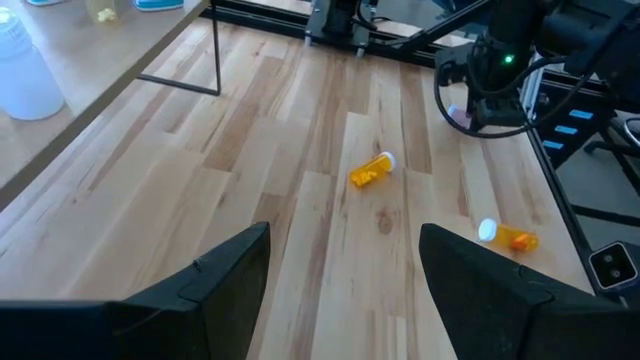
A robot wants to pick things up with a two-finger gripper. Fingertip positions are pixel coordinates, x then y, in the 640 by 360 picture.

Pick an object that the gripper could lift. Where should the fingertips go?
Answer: [[354, 156], [406, 177]]

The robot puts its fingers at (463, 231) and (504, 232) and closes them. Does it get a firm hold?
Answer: No

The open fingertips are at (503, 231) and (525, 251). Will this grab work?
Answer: No

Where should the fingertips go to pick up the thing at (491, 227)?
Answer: [[472, 228], [539, 249]]

